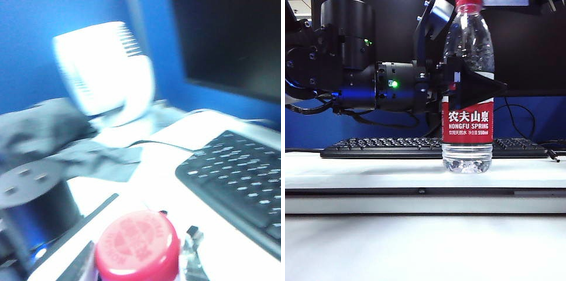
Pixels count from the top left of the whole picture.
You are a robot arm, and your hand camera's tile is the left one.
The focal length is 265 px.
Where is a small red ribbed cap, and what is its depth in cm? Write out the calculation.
Pixel: (137, 246)
Opposite edges: (96, 245), (179, 245)
Span in pixels = 179 − 96 = 83 px
Physical span ≈ 2.9 cm
Depth = focal length × physical span / span in pixels = 265 × 2.9 / 83 = 9.3 cm
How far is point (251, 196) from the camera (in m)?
0.38
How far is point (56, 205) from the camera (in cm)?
20.6
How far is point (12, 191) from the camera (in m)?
0.20
